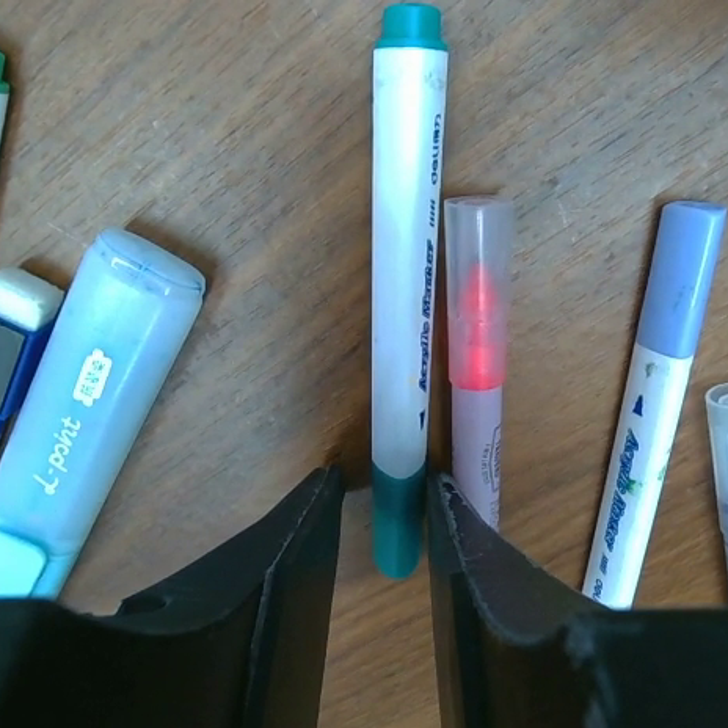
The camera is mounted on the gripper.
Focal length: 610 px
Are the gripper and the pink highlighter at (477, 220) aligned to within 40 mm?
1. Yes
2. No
2
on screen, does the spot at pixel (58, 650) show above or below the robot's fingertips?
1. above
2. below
2
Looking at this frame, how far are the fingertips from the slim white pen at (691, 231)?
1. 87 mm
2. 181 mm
1
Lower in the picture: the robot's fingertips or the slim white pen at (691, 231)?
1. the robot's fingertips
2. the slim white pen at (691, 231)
1
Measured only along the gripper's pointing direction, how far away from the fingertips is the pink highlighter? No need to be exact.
19 mm
